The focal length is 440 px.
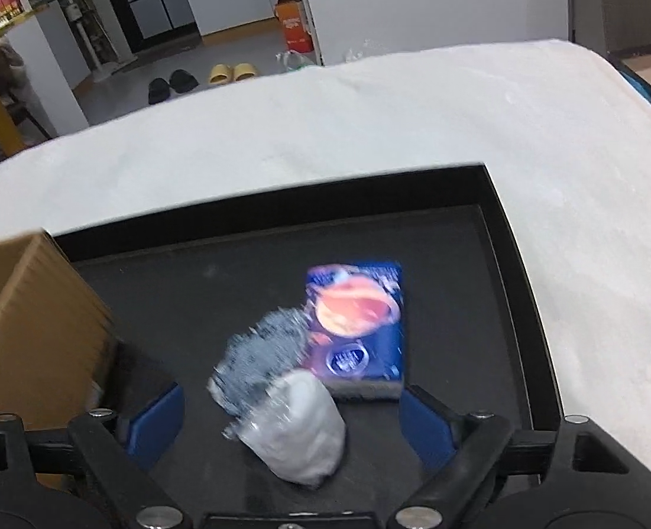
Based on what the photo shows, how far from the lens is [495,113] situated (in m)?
0.372

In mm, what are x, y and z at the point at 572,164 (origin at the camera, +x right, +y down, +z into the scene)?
(191, -78, 297)

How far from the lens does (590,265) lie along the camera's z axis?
229mm

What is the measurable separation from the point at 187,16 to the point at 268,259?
9.963 ft

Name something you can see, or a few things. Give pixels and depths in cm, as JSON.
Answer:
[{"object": "small grey-blue plush", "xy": [258, 362], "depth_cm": 20.1}, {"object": "black tray", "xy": [524, 309], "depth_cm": 19.8}]

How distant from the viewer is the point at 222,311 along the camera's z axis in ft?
0.861

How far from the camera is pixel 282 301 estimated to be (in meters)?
0.258

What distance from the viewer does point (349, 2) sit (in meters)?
1.222

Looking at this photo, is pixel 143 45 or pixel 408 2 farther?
pixel 143 45

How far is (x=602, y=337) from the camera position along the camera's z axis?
195mm

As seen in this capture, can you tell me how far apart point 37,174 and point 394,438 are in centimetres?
60.1

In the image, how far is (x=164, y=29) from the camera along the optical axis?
267.9 centimetres

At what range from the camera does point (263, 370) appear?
198mm

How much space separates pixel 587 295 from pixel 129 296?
29.4 centimetres

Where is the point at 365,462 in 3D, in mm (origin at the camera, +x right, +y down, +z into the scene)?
(19, 88, 183)

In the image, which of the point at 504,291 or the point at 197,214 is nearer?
the point at 504,291

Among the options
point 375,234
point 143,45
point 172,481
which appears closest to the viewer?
point 172,481

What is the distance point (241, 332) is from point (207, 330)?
23 mm
